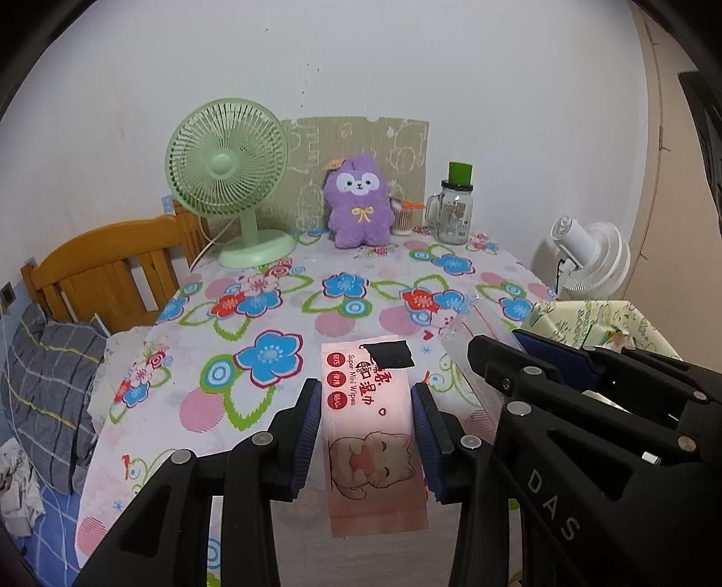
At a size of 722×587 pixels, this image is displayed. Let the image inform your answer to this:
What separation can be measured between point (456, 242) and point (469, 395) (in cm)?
42.0

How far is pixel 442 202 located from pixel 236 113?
17.72 inches

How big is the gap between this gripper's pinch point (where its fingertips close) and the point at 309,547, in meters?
0.144

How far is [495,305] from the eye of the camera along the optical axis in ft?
1.314

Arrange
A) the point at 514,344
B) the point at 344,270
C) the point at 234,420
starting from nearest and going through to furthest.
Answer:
the point at 514,344, the point at 234,420, the point at 344,270

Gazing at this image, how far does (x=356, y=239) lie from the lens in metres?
0.556

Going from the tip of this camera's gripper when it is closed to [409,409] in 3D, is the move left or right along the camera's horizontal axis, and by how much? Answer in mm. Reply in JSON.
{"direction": "right", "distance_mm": 20}

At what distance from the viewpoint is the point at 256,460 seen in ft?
0.221

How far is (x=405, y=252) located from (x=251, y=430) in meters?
0.442

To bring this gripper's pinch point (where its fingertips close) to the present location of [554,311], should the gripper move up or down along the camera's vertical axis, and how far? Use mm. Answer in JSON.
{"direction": "up", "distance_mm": 39}

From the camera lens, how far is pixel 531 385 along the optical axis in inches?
2.93

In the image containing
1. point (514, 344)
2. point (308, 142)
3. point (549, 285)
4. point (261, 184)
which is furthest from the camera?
point (549, 285)

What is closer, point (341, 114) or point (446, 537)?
point (446, 537)

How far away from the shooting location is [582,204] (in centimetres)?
71.6

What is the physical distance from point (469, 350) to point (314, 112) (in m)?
0.631

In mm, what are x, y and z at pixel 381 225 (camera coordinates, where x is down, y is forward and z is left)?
(-186, 558, -36)

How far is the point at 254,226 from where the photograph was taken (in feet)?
1.731

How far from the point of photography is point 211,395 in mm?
263

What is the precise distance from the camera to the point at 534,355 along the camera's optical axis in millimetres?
117

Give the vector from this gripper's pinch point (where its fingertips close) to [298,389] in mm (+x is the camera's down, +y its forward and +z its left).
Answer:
(42, 146, 68)

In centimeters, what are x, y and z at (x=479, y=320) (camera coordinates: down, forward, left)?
(0.2, 13.3, -5.9)

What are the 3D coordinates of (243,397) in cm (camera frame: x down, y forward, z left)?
(8.6, 26.5, 12.7)

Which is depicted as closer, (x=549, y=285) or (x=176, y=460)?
(x=176, y=460)

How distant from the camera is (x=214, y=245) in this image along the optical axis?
61.3 centimetres

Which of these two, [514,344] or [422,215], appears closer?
[514,344]

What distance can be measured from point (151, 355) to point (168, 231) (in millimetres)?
417

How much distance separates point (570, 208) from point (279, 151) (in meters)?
0.933
